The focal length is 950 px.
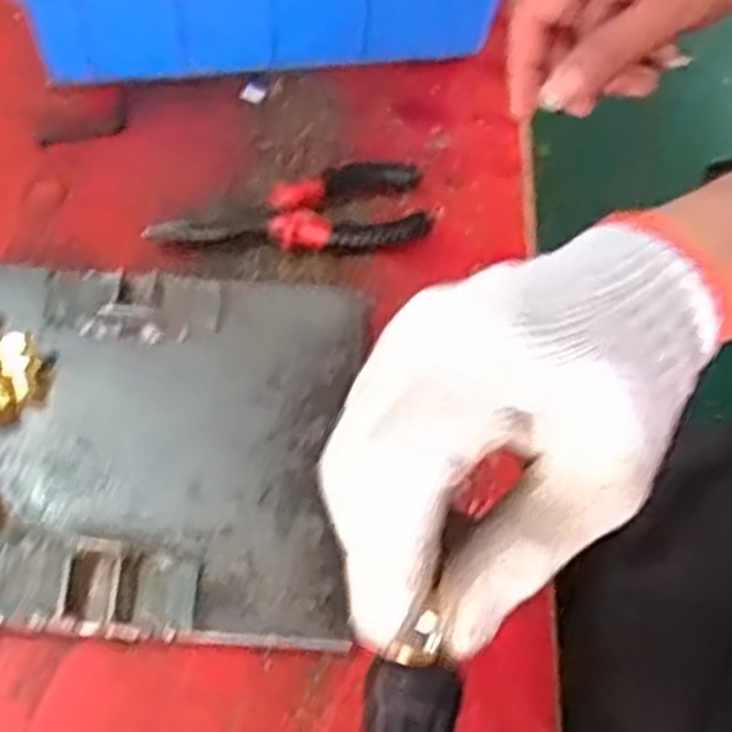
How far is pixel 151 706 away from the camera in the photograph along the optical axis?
42.8 centimetres

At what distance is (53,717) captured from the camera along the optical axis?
0.42 meters

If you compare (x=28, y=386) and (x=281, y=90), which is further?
(x=281, y=90)

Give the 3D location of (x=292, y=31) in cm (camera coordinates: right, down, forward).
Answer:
(-4.4, -19.9, 57.7)

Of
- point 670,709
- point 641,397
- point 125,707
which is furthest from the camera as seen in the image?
point 670,709

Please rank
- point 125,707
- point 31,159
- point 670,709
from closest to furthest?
1. point 125,707
2. point 670,709
3. point 31,159

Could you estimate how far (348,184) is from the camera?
0.56 metres

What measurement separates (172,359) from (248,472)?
76 mm

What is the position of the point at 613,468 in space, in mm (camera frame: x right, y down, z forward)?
(70, 29, 272)

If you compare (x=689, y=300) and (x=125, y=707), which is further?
(x=125, y=707)

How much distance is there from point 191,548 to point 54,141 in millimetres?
273

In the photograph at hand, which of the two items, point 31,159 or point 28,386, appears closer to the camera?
point 28,386

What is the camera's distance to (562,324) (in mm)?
267

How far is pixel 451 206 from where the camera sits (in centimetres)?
57.4

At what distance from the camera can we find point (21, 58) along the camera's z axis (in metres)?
0.58

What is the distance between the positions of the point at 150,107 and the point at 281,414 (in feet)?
0.74

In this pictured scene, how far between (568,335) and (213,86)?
15.64 inches

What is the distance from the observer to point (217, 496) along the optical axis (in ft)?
1.52

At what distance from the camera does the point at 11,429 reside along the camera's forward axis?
0.47m

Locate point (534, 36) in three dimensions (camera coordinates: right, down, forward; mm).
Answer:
(79, -156, 465)

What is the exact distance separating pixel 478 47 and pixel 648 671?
380 millimetres

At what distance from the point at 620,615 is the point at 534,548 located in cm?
25.2

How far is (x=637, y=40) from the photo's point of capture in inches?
17.30
